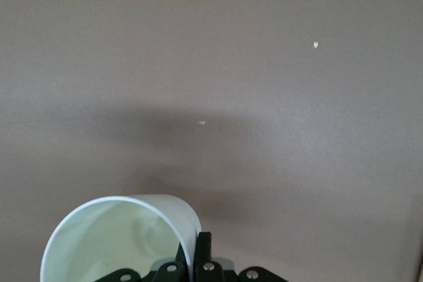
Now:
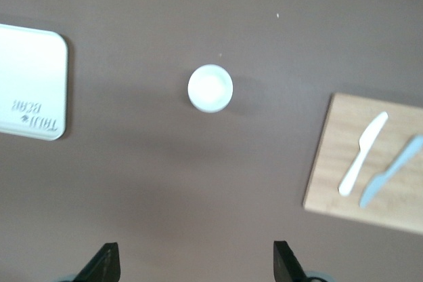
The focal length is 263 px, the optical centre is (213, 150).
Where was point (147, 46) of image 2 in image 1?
[59, 108]
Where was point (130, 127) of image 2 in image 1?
[31, 261]
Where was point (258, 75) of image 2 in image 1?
[278, 162]
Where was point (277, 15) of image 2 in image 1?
[315, 44]
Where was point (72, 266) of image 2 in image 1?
out of view
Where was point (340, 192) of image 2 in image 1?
out of view
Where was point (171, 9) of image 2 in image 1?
[103, 39]
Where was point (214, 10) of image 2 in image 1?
[187, 38]
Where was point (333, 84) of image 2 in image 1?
out of view
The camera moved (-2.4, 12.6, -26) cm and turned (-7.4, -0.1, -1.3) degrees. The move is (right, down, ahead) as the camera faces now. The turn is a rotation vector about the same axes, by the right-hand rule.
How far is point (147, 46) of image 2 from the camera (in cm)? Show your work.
Same point in image 1: (59, 108)
Lens distortion: small
With the camera's turn undone = (59, 108) rotated by (7.4, 0.1, 1.3) degrees = (56, 69)
Disparity in x = 56 - 147 = -91 px
Pixels from centre = 56 - 213 = -157 px
Depth = (focal length * move right - pixels from centre * move ahead) / disparity = (263 * (-2.4) - (-157) * (-26)) / (-91) = (-631.2 - 4082) / (-91) = -4713.2 / (-91) = 51.8 cm
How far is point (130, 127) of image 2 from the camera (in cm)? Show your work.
Same point in image 1: (31, 261)
Lens distortion: small
With the camera's turn undone = (31, 261) rotated by (7.4, 0.1, 1.3) degrees = (38, 219)
Disparity in x = 38 - 130 = -92 px
Pixels from centre = 38 - 213 = -175 px
Depth = (focal length * move right - pixels from centre * move ahead) / disparity = (263 * (-2.4) - (-175) * (-26)) / (-92) = (-631.2 - 4550) / (-92) = -5181.2 / (-92) = 56.3 cm
